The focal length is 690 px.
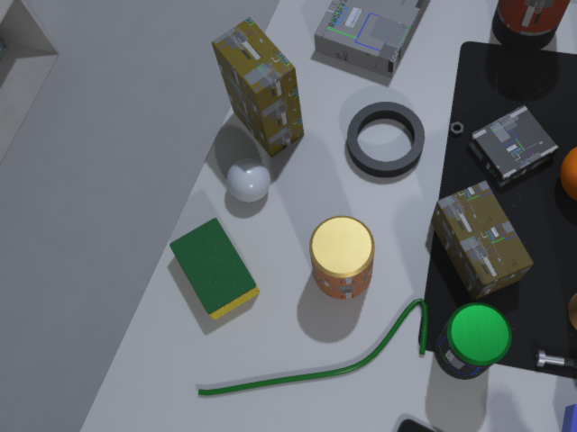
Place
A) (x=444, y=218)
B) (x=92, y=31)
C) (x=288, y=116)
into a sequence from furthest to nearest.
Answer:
(x=92, y=31), (x=288, y=116), (x=444, y=218)

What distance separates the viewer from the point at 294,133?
926mm

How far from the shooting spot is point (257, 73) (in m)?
0.793

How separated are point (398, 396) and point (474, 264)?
181 mm

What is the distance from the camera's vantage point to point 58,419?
150.3 centimetres

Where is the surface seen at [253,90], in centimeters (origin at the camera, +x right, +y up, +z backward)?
(-3.9, 14.3, -78.6)

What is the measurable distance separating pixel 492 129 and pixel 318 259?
309 mm

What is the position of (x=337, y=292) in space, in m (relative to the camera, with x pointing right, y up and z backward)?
(0.059, -0.091, -0.828)

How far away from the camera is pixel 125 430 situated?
0.831 metres

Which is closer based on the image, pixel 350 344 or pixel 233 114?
pixel 350 344

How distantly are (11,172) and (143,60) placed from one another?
1.448 feet

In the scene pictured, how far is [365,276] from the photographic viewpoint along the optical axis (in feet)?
2.633

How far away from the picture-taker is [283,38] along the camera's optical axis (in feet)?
3.311

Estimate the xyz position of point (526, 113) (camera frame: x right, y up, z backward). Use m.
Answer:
(0.310, 0.133, -0.901)

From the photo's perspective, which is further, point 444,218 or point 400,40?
point 400,40

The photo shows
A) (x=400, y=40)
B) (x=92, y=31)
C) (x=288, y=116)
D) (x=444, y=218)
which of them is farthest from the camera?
(x=92, y=31)

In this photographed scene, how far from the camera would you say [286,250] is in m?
0.894

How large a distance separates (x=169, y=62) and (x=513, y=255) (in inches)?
48.95

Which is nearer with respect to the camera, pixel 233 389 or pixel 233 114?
pixel 233 389

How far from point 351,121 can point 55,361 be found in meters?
0.981

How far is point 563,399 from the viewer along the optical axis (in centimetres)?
80.2

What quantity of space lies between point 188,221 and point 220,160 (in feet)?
0.317

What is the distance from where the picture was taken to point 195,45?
1.816m
